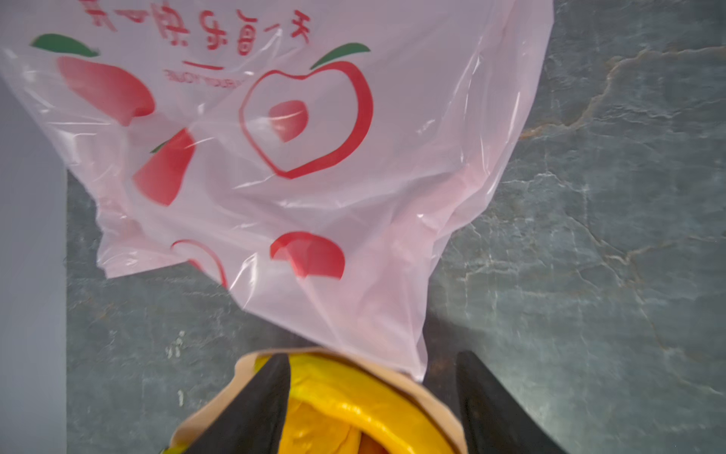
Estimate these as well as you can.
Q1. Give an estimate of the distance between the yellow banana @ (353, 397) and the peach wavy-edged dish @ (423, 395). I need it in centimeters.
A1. approx 4.3 cm

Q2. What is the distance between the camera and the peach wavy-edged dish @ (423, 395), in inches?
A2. Around 6.1 in.

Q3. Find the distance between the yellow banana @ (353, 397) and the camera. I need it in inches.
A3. The yellow banana @ (353, 397) sits about 6.2 in away.

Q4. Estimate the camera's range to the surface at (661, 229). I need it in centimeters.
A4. Close to 16.9 cm.

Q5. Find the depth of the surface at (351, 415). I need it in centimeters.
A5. Around 15.7 cm.

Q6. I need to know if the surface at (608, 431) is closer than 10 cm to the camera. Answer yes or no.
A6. no

